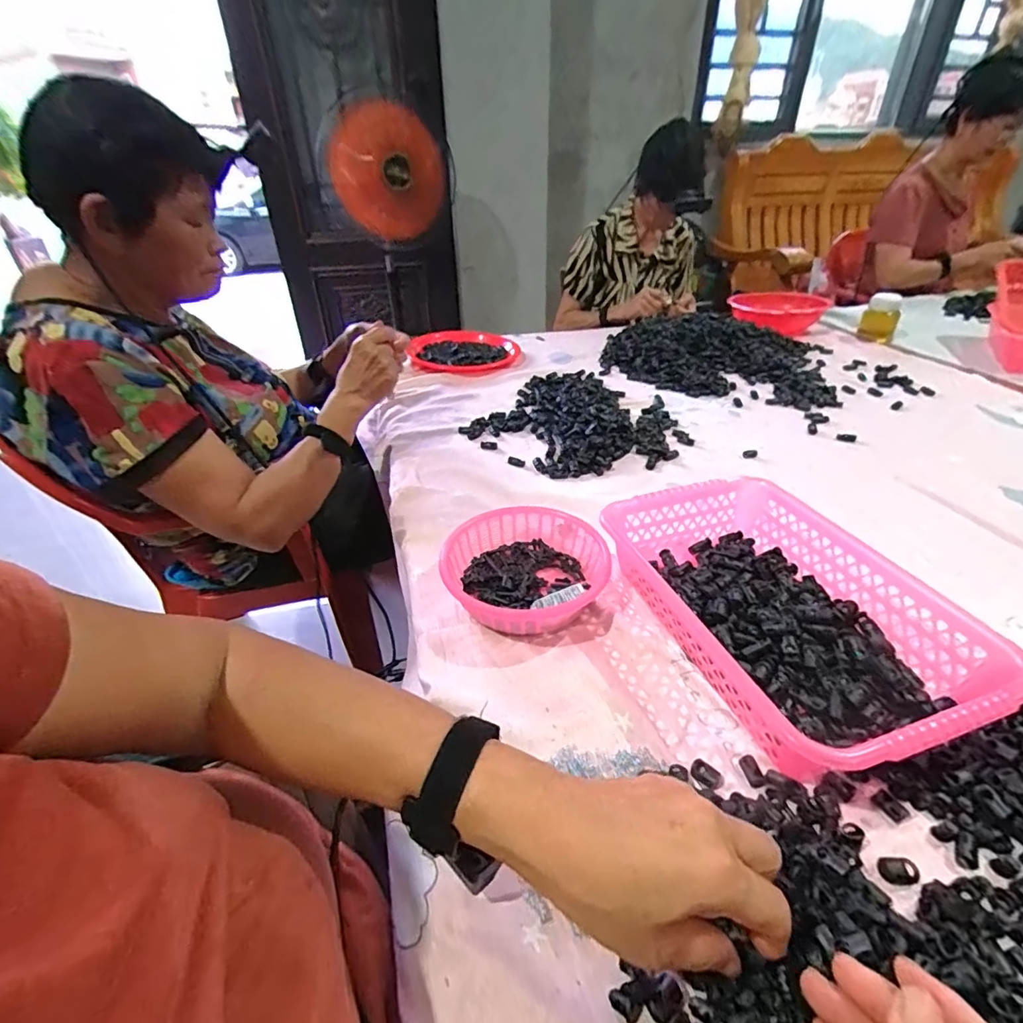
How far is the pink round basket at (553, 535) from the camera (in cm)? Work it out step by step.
Endpoints: (438, 570), (611, 570)
Real size ≈ 18.1 cm
Size in pixels = 611 - 438 = 173 px
Focal length ≈ 500 px
Distance = focal length · real size / size in pixels = 500 · 18.1 / 173 = 52.3 cm
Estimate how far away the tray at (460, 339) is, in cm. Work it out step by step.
Endpoints: (407, 349), (521, 357)
Real size ≈ 27.0 cm
Size in pixels = √((521 - 407)² + (357 - 349)²) = 114 px
Distance = focal length · real size / size in pixels = 500 · 27.0 / 114 = 118.4 cm
